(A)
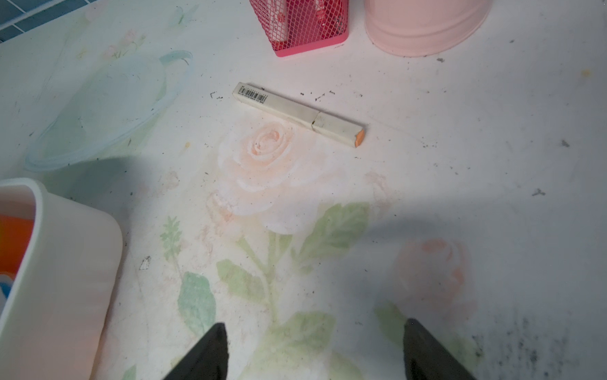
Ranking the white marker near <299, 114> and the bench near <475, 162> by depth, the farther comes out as the white marker.
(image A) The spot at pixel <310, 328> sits 14.3 centimetres from the camera.
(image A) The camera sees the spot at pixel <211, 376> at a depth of 7.8 centimetres.
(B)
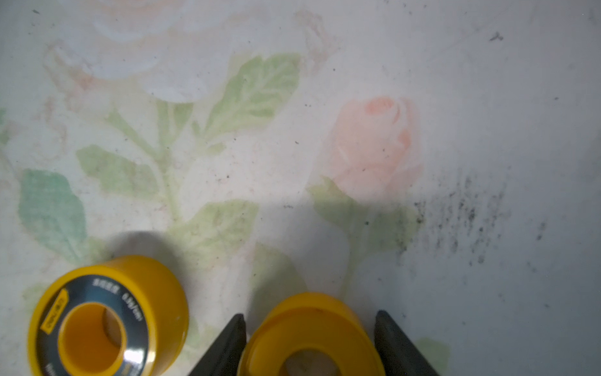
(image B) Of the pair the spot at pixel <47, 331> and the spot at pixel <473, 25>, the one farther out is the spot at pixel <473, 25>.
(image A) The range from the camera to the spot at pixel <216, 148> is 21.9 centimetres.
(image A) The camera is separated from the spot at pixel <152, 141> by 25.4 centimetres.
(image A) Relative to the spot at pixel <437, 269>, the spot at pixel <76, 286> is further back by 4.0 centimetres.
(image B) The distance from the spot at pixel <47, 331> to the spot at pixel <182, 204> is 6.4 centimetres.
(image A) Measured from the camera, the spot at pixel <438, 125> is 15.7 centimetres away.
